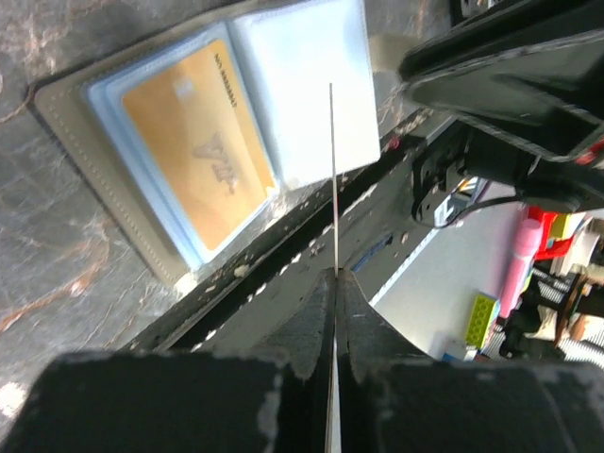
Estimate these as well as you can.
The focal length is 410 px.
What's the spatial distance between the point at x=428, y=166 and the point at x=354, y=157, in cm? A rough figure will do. 15
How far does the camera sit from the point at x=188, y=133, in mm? 181
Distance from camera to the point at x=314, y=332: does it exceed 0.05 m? yes
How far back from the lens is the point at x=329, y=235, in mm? 304
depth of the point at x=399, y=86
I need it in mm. 305
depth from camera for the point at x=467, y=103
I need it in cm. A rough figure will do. 17
